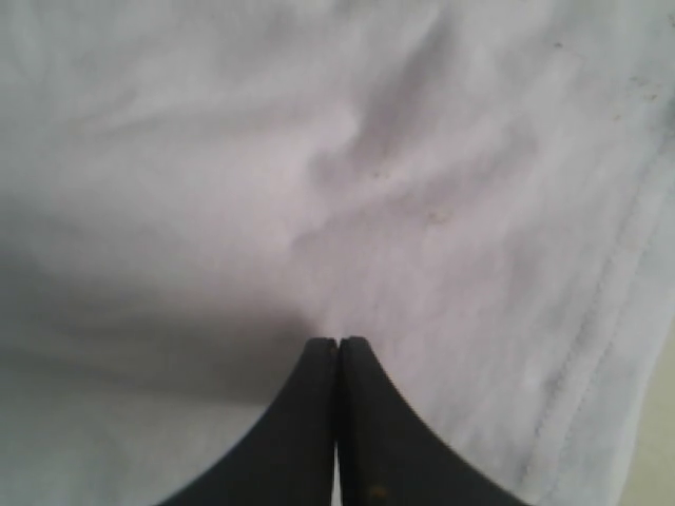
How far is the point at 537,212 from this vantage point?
5.61 inches

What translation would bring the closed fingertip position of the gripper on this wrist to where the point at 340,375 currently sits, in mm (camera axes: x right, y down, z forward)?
(1, -5, -22)

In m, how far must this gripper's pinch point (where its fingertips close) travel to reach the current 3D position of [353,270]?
0.03

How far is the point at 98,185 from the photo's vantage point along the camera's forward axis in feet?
0.44

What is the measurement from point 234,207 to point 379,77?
51 mm

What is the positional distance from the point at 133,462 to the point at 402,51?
128 millimetres

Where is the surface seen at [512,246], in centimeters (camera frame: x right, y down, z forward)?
(4.8, 0.3, 14.3)

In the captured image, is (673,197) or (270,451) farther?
(673,197)

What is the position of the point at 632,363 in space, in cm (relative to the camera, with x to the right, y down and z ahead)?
(8.2, 3.6, 14.6)

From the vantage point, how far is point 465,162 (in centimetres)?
14.1

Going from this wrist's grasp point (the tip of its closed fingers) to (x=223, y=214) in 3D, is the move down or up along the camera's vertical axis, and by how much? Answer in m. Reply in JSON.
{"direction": "up", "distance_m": 0.037}

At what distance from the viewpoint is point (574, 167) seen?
14.2cm

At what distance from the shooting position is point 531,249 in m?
0.14

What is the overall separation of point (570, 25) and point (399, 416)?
0.12m

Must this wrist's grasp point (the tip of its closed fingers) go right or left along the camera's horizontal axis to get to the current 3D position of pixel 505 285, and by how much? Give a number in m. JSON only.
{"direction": "right", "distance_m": 0.047}

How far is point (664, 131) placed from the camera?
142mm

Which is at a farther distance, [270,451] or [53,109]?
[53,109]

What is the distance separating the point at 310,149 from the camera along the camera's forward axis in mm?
136

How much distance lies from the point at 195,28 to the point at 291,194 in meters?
0.05

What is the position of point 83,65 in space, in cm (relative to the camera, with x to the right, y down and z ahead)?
(-6.4, -4.3, 13.3)

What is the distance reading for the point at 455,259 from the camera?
143mm

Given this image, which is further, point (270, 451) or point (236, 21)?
point (236, 21)

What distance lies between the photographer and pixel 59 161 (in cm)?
13.3

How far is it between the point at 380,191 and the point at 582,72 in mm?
63

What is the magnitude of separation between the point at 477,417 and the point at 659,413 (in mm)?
51
